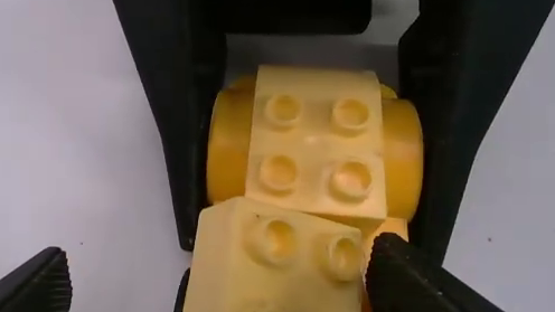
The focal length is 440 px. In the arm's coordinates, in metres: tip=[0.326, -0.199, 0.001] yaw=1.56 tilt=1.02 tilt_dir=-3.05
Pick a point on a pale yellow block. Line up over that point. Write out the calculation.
Pale yellow block: pixel (273, 293)
Spot straight below the gripper: (219, 268)
Gap right in the picture ~ 0.011 m
Gap up in the picture ~ -0.007 m
Picture right, in the arm's axes = (cos(yaw), sin(yaw)) = (cos(1.56), sin(1.56)) = (0.011, 1.000)
Picture up, in the arm's axes = (-sin(yaw), cos(yaw)) = (-1.000, 0.011)
Move = gap right * picture right + gap up * picture up = 0.011 * (0.011, 1.000) + (-0.007) * (-1.000, 0.011) = (0.007, 0.011) m
Goal = tip + move = (0.326, -0.199) + (0.007, 0.011) = (0.333, -0.188) m
Distance to move = sqrt(0.007**2 + 0.011**2) = 0.013 m
Lined up to begin with (within 0.02 m)? 0.013 < 0.02, so yes
